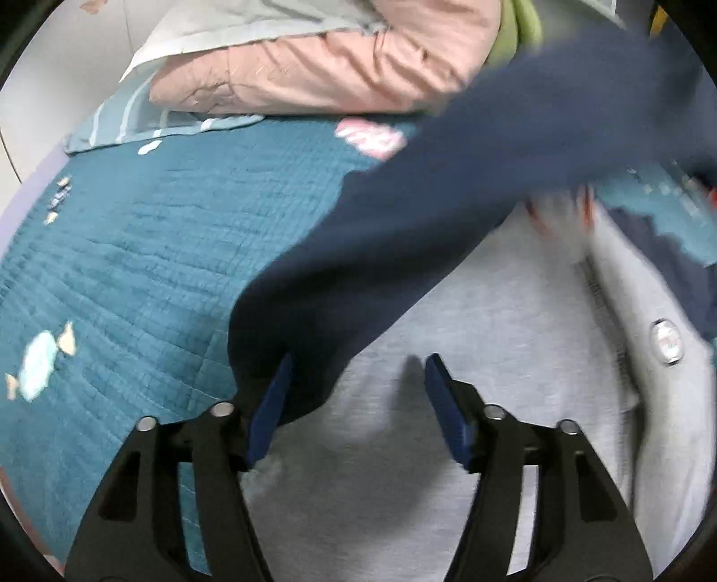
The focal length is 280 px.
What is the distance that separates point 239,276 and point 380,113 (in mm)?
249

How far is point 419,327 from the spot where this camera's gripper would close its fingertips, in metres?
0.034

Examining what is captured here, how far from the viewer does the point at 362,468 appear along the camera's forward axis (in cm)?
10.0

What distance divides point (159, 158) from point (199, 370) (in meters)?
0.291

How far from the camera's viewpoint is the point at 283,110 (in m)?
0.258

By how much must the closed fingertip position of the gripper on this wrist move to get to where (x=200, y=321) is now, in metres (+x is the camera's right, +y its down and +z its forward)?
(-0.090, -0.015, 0.009)

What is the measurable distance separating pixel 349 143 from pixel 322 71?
8.7 centimetres

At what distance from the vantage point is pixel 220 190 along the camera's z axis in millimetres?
205

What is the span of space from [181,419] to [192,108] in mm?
361

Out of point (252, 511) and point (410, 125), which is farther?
point (410, 125)

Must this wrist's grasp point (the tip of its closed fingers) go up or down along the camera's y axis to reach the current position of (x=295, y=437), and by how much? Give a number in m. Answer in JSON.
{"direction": "down", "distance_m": 0.032}

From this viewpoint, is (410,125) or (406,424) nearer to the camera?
(406,424)

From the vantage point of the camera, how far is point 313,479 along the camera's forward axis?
9.7 centimetres

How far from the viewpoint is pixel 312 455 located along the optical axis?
4.07 inches

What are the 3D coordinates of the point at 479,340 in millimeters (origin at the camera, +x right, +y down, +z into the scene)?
(63, 27, 131)

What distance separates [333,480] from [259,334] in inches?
2.77

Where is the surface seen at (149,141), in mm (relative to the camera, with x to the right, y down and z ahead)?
(-312, -219, 278)

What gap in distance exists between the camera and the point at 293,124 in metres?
0.265

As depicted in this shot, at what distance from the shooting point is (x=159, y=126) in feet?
0.927

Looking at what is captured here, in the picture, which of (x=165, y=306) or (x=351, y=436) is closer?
(x=351, y=436)

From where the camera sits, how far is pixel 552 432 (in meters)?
0.061

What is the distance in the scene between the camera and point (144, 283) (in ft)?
0.501

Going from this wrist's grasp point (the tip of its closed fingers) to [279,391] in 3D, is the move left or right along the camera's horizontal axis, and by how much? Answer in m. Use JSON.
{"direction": "left", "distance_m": 0.028}

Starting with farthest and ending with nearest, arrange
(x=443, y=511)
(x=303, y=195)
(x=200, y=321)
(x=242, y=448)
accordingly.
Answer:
(x=303, y=195)
(x=200, y=321)
(x=443, y=511)
(x=242, y=448)

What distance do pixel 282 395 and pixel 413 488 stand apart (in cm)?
6.9

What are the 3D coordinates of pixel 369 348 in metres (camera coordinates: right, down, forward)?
(0.005, 0.029, 0.130)

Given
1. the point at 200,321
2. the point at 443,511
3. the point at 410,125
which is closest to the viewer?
the point at 443,511
